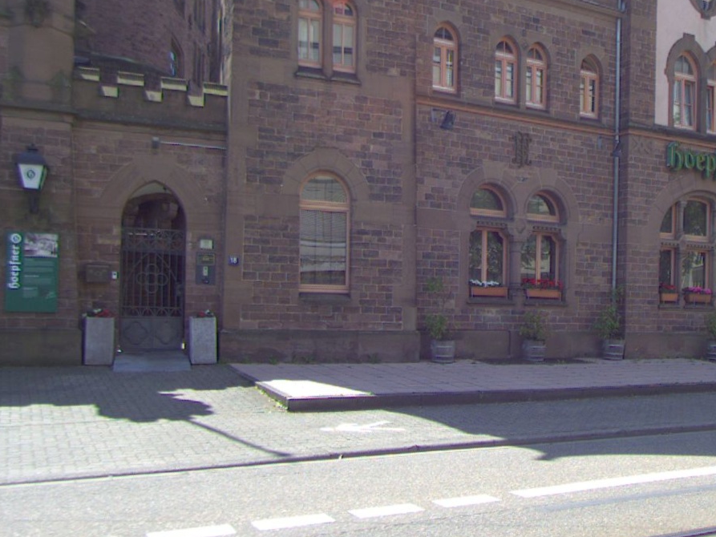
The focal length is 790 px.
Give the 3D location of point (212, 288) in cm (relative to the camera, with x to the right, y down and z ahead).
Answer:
(-258, 38, 1488)

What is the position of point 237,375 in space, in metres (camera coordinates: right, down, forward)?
(-1.81, 1.60, 12.49)

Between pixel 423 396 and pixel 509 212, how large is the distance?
6604mm

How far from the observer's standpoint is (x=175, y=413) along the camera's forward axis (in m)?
9.89

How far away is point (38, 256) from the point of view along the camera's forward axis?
13792mm

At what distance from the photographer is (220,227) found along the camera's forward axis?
14.6 metres

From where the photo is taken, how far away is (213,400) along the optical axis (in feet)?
35.3

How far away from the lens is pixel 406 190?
15.7 m

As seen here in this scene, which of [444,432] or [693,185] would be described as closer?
[444,432]

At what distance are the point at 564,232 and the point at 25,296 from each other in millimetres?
10842

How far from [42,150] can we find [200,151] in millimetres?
2503

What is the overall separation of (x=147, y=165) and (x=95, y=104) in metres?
1.28

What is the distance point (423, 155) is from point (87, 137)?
6171mm

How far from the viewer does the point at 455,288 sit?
54.0 ft

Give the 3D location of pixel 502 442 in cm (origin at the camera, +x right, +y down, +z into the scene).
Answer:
(164, 190, 874)

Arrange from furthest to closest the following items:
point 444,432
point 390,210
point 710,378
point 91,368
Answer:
point 390,210
point 710,378
point 91,368
point 444,432

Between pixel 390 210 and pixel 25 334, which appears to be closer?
pixel 25 334

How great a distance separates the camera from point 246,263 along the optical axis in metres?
14.7

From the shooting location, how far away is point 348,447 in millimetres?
8322

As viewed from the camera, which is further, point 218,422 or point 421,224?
point 421,224

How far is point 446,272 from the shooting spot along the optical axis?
16354 millimetres

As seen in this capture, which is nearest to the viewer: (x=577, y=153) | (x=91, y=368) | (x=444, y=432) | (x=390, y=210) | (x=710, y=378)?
(x=444, y=432)

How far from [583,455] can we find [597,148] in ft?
38.7
